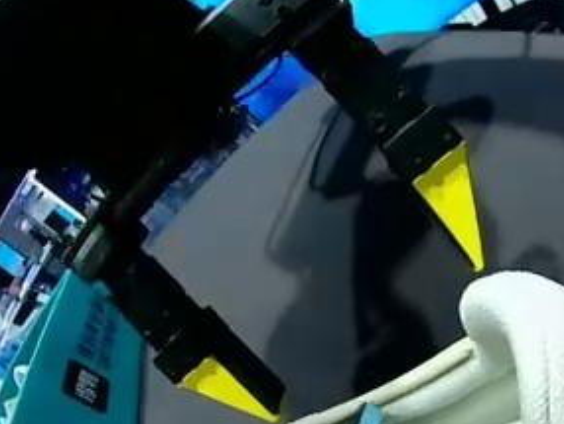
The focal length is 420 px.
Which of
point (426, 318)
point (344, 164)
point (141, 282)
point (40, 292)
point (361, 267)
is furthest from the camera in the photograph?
point (40, 292)

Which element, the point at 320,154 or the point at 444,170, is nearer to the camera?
the point at 444,170

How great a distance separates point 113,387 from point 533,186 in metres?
0.453

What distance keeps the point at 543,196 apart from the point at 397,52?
436 millimetres

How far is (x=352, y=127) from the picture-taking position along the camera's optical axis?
50.6 cm

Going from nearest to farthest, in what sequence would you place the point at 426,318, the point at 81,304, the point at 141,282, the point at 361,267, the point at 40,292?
1. the point at 141,282
2. the point at 426,318
3. the point at 361,267
4. the point at 81,304
5. the point at 40,292

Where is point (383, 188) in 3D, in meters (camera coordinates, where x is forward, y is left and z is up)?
(0.358, -0.087, 0.022)

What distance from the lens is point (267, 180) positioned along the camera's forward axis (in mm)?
593

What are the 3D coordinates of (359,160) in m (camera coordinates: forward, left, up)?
(0.429, -0.079, 0.055)

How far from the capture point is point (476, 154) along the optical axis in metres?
0.299

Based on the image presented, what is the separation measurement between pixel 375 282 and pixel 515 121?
0.569 ft

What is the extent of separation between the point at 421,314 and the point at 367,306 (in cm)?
4.6

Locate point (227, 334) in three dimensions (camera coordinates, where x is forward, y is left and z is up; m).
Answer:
(0.155, 0.021, -0.046)

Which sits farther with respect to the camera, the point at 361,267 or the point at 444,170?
the point at 361,267

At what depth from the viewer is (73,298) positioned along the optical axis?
490mm

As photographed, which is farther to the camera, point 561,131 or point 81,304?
point 81,304

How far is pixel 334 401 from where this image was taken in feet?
0.771

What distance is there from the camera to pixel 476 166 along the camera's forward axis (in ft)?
0.950

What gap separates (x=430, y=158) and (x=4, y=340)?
18.056 ft

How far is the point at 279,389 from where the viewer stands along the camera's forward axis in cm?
15.0

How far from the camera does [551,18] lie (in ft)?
5.696

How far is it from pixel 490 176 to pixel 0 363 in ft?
18.108

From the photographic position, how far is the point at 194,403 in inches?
13.71
